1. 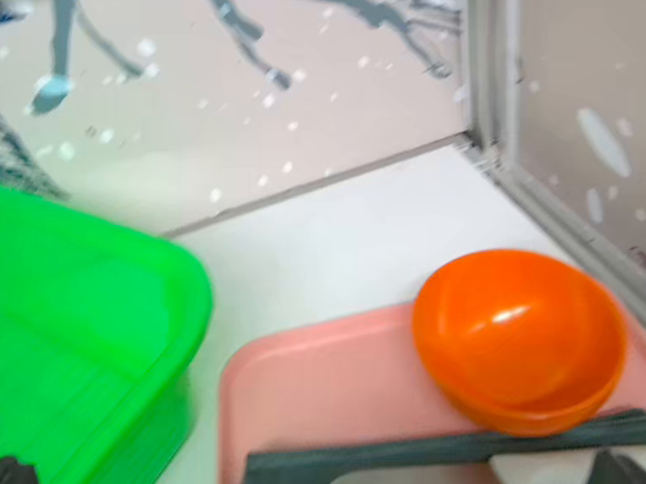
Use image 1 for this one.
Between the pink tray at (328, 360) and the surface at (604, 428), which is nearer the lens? the surface at (604, 428)
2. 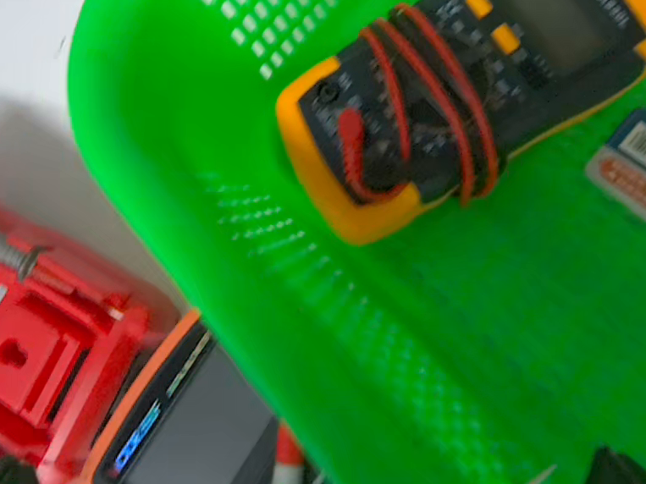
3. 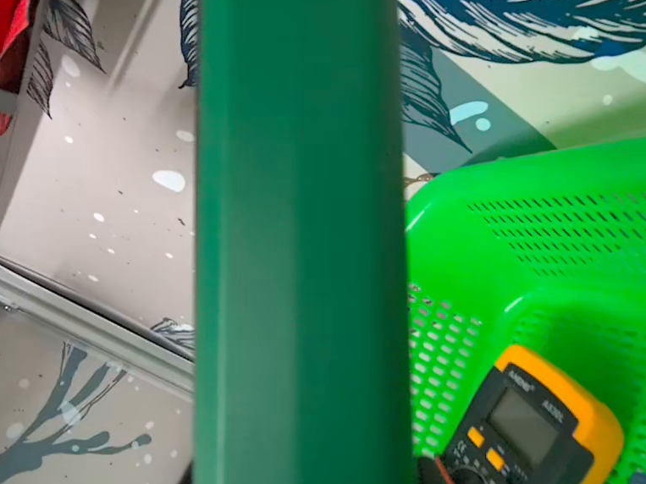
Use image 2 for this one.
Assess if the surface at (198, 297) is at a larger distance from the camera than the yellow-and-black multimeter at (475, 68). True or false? false
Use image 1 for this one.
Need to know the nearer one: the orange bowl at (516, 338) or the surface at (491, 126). the orange bowl at (516, 338)
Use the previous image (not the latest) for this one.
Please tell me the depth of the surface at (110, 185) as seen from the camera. about 0.171 meters
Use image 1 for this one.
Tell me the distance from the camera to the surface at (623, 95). about 0.434 meters
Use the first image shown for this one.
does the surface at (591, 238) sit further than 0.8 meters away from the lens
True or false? false
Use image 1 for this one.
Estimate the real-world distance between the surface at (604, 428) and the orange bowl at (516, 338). about 0.060 meters
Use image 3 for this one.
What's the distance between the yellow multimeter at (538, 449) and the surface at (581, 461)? about 0.021 meters
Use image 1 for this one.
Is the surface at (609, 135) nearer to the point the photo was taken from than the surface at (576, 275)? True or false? false
